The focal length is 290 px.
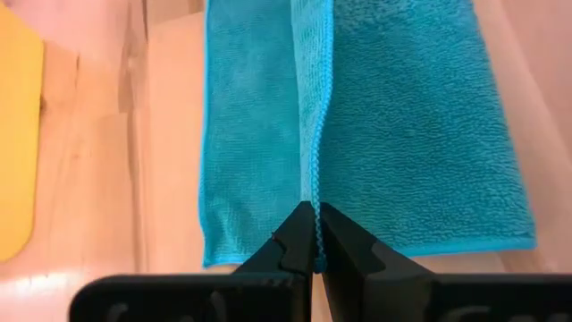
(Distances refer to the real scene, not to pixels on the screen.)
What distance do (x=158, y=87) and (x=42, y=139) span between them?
0.294 feet

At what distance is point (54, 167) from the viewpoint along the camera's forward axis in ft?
0.617

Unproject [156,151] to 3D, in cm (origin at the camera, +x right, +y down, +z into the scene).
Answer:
(-8.1, -0.8, 17.8)

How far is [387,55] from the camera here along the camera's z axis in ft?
0.522

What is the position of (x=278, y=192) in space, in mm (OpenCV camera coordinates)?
(-5, 15, 151)

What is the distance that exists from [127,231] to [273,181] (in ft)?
0.303

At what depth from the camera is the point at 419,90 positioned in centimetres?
15.1

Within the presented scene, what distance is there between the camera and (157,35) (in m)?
0.201

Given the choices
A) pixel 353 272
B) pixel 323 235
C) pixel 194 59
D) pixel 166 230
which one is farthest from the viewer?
pixel 194 59

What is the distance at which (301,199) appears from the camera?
142mm

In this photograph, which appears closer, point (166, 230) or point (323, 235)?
point (323, 235)

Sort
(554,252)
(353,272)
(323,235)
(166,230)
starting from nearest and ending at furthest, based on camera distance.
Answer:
(353,272) < (323,235) < (554,252) < (166,230)

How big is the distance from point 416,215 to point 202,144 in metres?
0.120

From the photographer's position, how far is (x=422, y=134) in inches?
5.72

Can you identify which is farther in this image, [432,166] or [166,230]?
[166,230]

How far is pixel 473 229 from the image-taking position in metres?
0.130

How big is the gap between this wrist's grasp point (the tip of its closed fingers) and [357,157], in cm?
5.0

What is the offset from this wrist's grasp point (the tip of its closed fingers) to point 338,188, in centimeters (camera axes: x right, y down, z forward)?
(1.5, -0.7, 3.5)

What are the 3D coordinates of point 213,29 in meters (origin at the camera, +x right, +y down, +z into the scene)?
(-0.049, -0.088, 0.188)

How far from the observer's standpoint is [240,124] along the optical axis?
0.166 metres

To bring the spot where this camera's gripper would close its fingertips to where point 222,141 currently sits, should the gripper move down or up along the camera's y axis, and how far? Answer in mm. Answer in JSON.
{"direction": "up", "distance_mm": 32}

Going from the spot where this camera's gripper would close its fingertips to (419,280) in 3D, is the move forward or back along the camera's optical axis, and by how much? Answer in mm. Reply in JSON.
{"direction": "back", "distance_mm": 71}

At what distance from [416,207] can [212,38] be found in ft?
0.518

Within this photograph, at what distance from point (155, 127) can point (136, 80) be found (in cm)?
4.0

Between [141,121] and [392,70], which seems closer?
[392,70]

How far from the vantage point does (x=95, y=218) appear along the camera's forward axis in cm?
17.4

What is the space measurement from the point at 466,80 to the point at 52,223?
0.834ft
